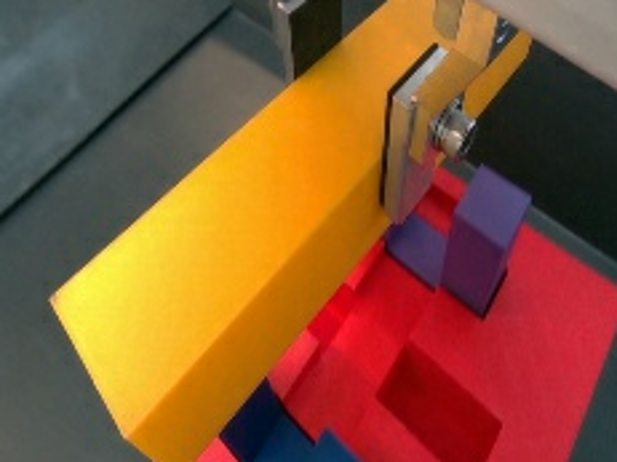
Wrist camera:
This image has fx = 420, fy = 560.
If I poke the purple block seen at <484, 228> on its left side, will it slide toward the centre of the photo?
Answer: no
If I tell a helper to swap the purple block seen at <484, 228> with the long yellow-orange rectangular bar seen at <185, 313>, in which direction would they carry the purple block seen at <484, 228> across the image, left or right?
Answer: left
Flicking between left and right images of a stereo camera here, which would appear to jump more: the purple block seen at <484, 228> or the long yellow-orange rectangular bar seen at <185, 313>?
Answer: the long yellow-orange rectangular bar
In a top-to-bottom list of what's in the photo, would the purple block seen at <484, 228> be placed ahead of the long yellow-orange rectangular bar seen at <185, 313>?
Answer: yes
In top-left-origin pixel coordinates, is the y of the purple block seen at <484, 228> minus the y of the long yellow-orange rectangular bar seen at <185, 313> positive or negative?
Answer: negative
